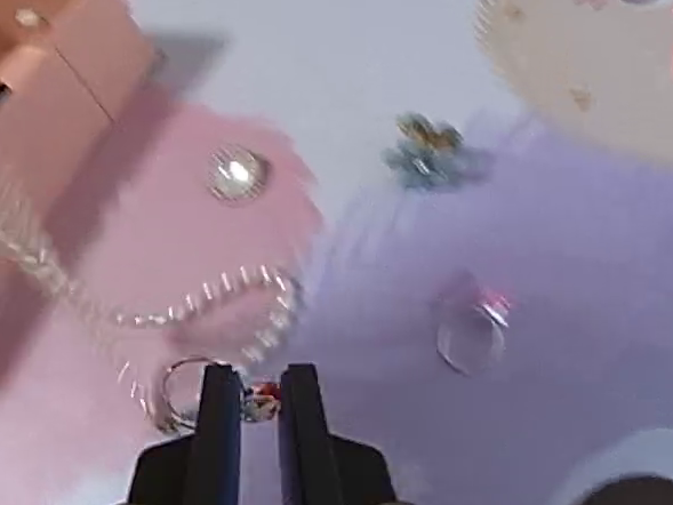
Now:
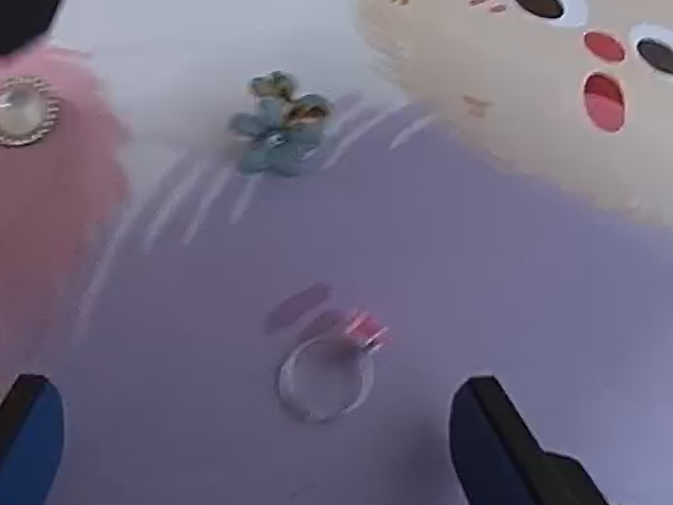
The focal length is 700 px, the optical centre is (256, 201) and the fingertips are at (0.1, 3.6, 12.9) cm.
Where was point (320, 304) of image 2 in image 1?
[465, 285]
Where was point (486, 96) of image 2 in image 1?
[590, 88]
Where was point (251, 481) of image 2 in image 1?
[424, 419]
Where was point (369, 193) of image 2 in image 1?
[500, 193]
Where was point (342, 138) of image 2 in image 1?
[474, 151]
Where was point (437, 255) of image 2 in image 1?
[554, 234]
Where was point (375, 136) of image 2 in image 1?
[501, 144]
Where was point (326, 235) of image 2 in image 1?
[470, 232]
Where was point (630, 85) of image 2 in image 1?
out of view
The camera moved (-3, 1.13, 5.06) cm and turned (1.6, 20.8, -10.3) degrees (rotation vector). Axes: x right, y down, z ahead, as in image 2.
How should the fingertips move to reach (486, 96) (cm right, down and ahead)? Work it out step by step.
Same point in image 1: (590, 88)
Lens distortion: too large to triangulate
Depth ≈ 18.2 cm
Right of the camera ≈ 6.3 cm
Down from the camera ≈ -2.9 cm
From the fingertips = (right, down, depth) − fingertips = (6.3, -2.9, 18.2) − (0.1, 3.6, 12.9) = (6.2, -6.5, 5.3) cm
If I closed now, would that point be between the fingertips? no
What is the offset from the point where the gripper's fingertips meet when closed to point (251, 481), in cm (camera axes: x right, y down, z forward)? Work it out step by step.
Same point in image 1: (424, 419)
Lens distortion: too large to triangulate
Depth ≈ 12.0 cm
Right of the camera ≈ -0.1 cm
Down from the camera ≈ 5.1 cm
From the fingertips = (right, down, depth) − fingertips = (-0.1, 5.1, 12.0) − (0.1, 3.6, 12.9) = (-0.2, 1.5, -0.9) cm
If I closed now, would that point be between the fingertips? maybe
